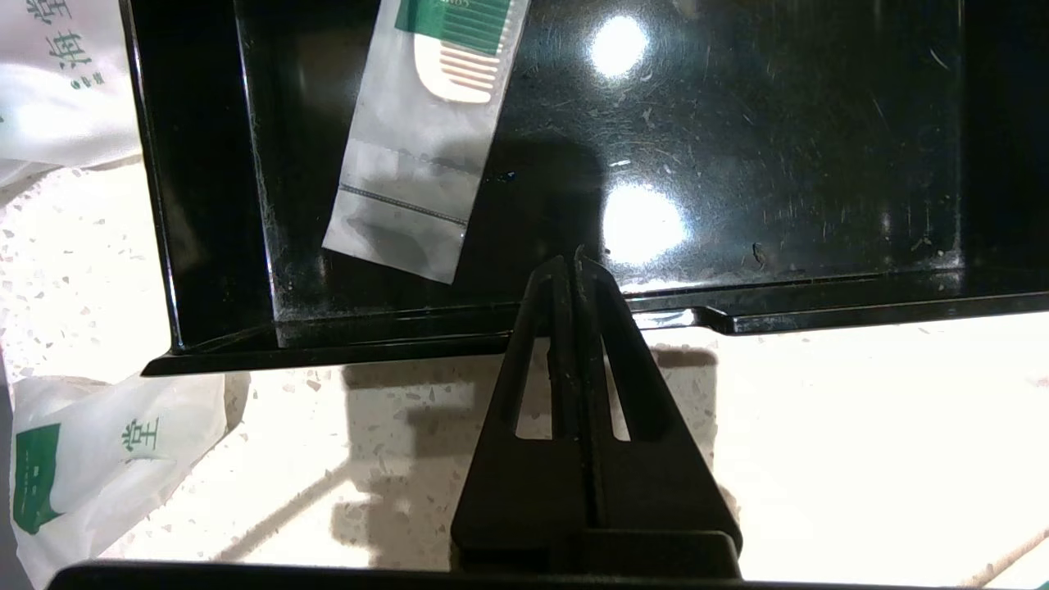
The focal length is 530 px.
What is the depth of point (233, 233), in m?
0.146
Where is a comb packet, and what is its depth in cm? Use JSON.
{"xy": [419, 138], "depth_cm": 15.3}
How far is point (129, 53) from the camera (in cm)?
11.9
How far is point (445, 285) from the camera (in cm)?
15.9
